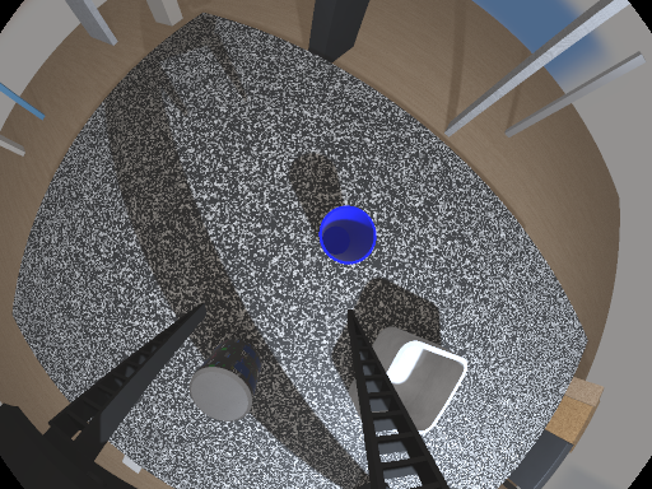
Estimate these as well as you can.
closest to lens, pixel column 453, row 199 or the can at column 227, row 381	the can at column 227, row 381
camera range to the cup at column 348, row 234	348 millimetres
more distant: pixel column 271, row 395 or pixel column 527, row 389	pixel column 527, row 389
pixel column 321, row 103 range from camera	362 millimetres
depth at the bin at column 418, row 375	352 millimetres
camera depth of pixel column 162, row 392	289 millimetres
